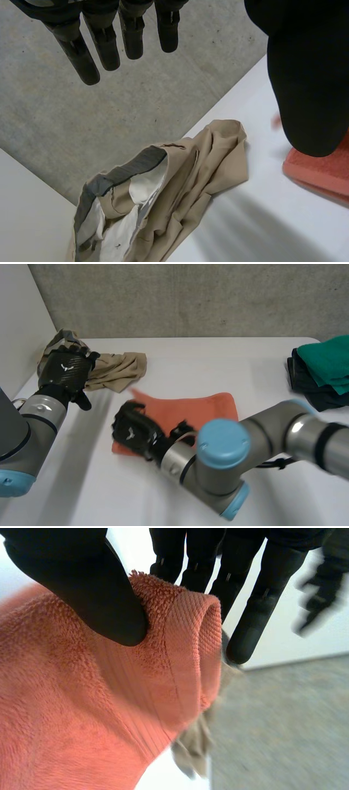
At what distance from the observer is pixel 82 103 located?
61.9cm

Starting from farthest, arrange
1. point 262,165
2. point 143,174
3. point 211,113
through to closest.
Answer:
point 211,113
point 143,174
point 262,165

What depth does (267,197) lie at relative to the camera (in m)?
0.275

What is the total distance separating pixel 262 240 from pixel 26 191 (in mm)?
554

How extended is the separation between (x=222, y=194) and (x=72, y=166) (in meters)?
0.489

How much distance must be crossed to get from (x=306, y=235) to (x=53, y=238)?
0.508 metres

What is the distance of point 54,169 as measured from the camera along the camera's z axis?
24.76 inches

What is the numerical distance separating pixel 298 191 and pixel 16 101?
2.243ft

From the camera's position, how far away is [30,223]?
1.532 ft

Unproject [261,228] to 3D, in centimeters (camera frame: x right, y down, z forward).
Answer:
(10.1, 11.3, 25.1)

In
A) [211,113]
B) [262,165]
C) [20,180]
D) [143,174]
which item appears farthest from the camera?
[211,113]

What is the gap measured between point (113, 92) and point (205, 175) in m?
0.419

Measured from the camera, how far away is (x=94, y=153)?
25.58 inches

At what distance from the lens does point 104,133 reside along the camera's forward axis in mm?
648

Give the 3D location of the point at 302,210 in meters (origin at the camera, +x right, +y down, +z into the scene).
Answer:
(0.140, 0.085, 0.233)

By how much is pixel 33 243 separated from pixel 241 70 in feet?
2.415

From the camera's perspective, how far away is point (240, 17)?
0.696m

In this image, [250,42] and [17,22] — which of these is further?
[250,42]

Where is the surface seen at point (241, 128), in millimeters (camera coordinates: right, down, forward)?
(119, -8, 386)

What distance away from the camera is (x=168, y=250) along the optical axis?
318mm

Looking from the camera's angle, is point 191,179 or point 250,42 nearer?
point 191,179

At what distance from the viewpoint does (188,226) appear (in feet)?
1.073

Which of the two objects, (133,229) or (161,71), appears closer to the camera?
(133,229)
